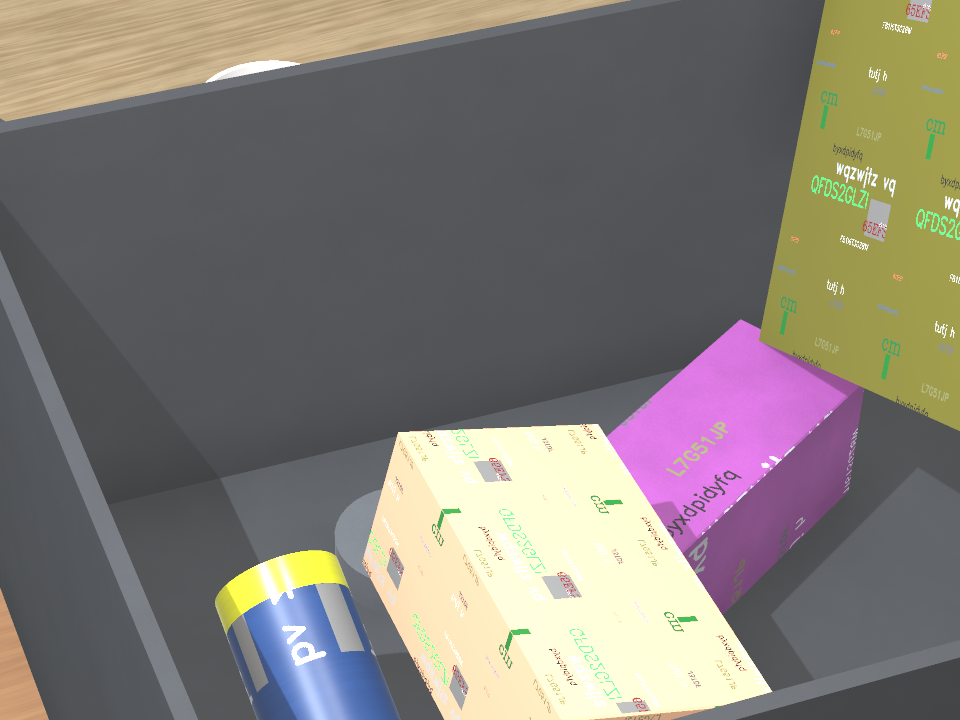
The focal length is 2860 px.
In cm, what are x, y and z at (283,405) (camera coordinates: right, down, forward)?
(-9.0, 2.1, 131.3)

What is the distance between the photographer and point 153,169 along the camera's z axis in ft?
3.94

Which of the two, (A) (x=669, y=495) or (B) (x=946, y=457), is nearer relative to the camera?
(A) (x=669, y=495)

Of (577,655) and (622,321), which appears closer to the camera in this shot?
(577,655)

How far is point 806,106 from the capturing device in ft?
4.22

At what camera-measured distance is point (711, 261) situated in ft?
4.46

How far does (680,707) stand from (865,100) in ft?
1.09

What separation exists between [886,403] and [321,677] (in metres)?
0.38

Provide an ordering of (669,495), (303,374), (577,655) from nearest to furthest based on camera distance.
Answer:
1. (577,655)
2. (669,495)
3. (303,374)

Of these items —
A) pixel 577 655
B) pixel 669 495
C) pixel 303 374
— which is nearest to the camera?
pixel 577 655

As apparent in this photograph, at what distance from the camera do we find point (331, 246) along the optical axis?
4.148 feet

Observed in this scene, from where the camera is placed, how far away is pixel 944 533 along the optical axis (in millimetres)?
1313

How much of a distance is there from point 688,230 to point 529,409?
116mm

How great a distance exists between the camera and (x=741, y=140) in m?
1.32

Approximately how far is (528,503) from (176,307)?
0.23 meters

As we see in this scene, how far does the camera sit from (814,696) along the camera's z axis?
0.94 m

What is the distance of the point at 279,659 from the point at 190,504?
0.653 feet

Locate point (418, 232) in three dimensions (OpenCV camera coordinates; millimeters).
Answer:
(-27, -57, 1278)

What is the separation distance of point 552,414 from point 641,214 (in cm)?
11.1

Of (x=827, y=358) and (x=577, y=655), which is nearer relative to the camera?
(x=577, y=655)

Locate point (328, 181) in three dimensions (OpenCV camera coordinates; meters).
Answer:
(-0.066, -0.077, 1.241)

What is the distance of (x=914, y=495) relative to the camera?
133.2 centimetres

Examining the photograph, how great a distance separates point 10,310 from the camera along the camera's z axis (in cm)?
107.5
